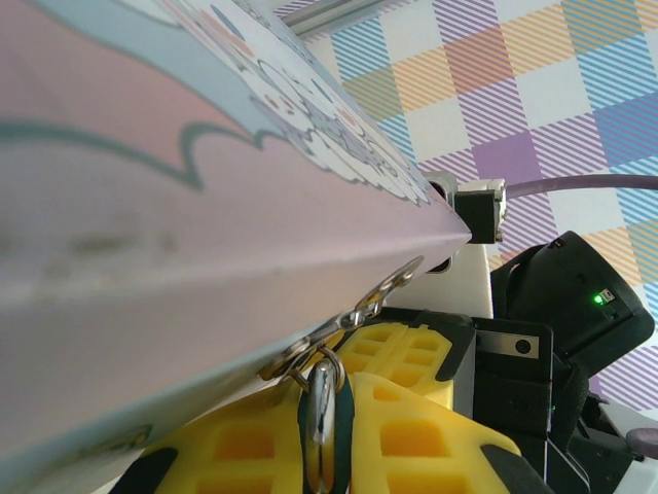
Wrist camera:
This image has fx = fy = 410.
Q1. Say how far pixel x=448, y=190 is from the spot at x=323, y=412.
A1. 12.5 cm.

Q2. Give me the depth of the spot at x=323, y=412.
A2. 6.8 cm.

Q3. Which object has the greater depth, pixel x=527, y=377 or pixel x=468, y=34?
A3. Pixel x=468, y=34.

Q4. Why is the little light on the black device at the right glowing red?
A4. The light on that black device is green, not red.

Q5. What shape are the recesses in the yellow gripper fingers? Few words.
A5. Roughly rectangular, rounded corners

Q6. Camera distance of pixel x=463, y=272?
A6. 18.3 cm.

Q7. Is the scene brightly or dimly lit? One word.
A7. Brightly

